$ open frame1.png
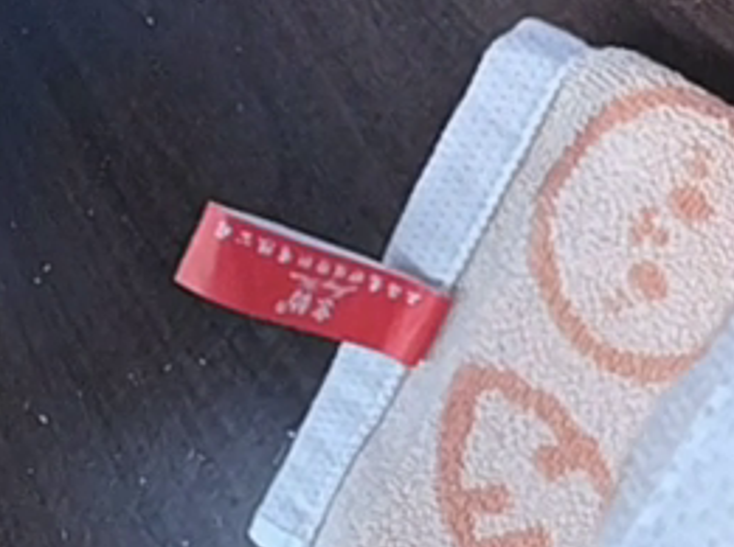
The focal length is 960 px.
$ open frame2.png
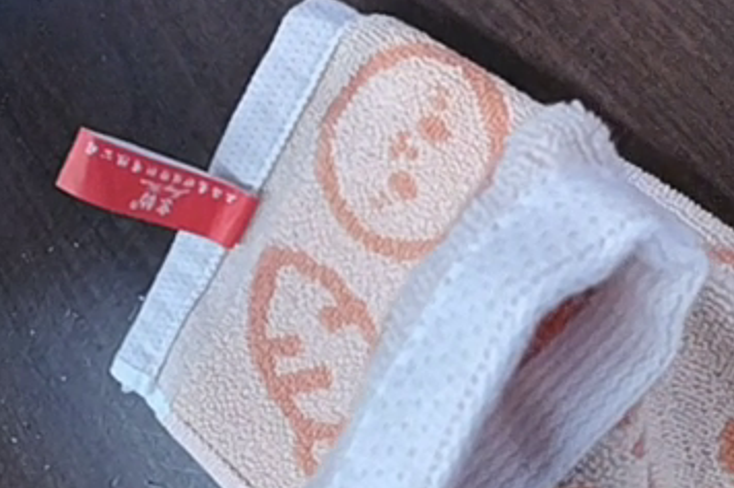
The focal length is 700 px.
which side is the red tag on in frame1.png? Left
